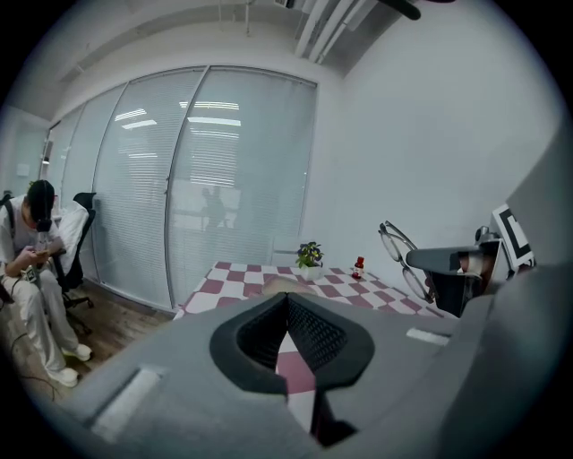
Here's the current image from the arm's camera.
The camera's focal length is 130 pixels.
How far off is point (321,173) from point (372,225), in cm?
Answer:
roughly 59.0 centimeters
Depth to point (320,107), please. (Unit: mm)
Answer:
The camera is 963 millimeters from point (320,107).
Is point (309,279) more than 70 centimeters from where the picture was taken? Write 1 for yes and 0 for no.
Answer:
0
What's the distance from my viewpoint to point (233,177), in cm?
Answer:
It's 93.1 centimeters away.
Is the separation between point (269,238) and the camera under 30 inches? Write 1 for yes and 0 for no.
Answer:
0
